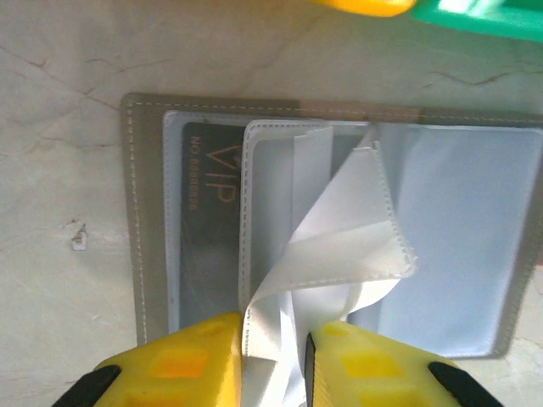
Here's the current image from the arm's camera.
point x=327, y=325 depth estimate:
8.1 cm
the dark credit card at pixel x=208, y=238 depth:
12.3 cm
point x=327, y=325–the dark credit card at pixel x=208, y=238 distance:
5.8 cm
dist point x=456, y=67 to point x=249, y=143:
7.6 cm
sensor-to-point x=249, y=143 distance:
11.1 cm
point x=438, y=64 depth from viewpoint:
11.3 cm
